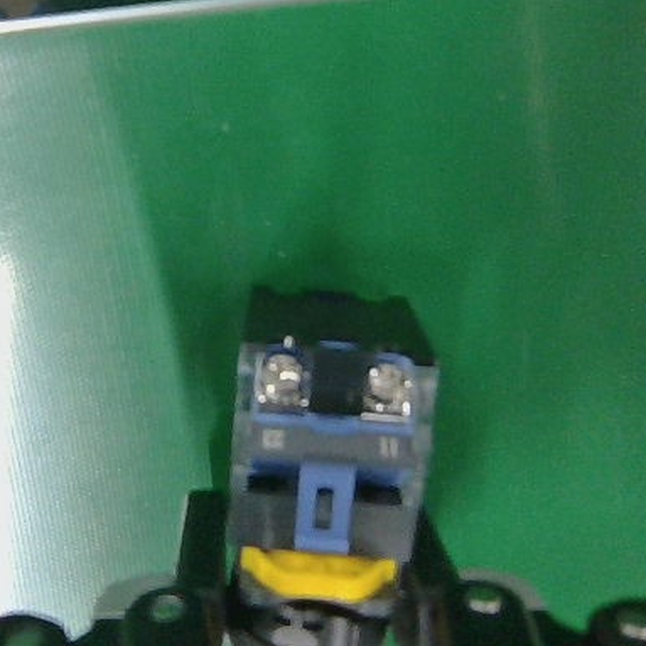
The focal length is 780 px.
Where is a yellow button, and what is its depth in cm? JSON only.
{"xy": [349, 579], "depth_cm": 12.4}
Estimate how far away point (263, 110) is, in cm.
13.2
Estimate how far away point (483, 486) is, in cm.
15.5
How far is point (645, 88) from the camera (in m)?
0.131
